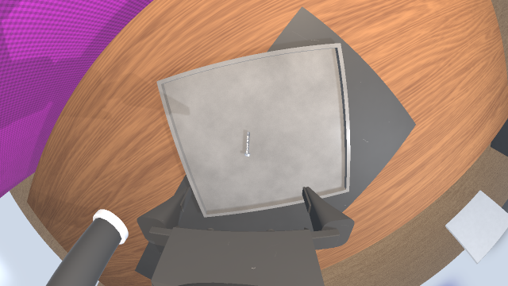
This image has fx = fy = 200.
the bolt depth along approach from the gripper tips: 10.0 cm
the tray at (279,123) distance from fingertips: 11.6 cm
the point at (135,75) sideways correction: left by 15.9 cm
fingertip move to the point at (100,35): left by 29.4 cm; up by 19.4 cm; forward by 18.2 cm
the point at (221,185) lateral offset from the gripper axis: left by 4.2 cm
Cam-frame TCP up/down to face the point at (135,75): up
